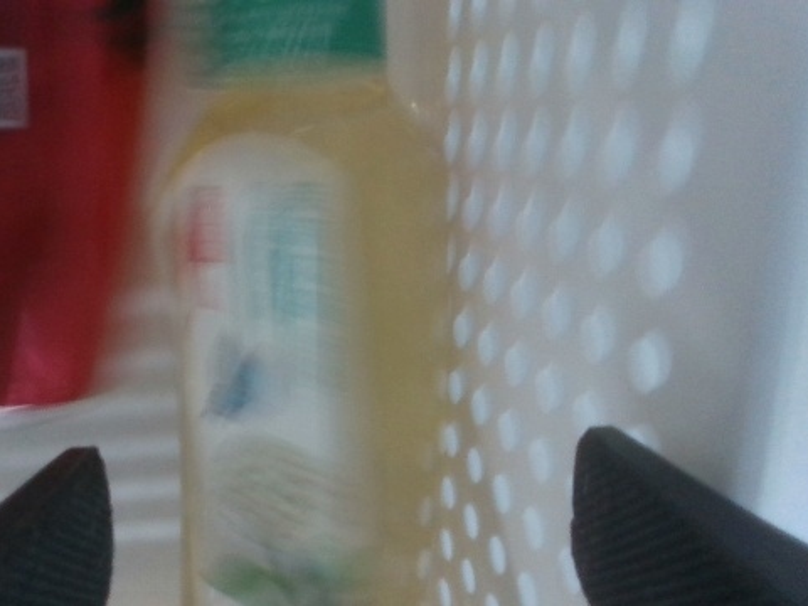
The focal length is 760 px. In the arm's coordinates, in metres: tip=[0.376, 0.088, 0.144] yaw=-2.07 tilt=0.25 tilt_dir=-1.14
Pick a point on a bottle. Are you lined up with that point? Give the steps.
Bottle: at (300, 221)
Where the gripper would land: (293, 377)
Gap right in the picture ≈ 0.004 m
Gap up in the picture ≈ 0.040 m
Picture right, in the arm's axes = (cos(yaw), sin(yaw)) = (cos(-2.07), sin(-2.07)) = (-0.479, -0.878)
Picture up, in the arm's axes = (-sin(yaw), cos(yaw)) = (0.878, -0.479)
Move = gap right * picture right + gap up * picture up = 0.004 * (-0.479, -0.878) + 0.040 * (0.878, -0.479) = (0.033, -0.023) m
Goal = tip + move = (0.376, 0.088) + (0.033, -0.023) = (0.409, 0.065) m
Distance to move = sqrt(0.033^2 + (-0.023)^2) = 0.040 m
Lined up (within 0.02 m)? 0.040 >= 0.02, so no
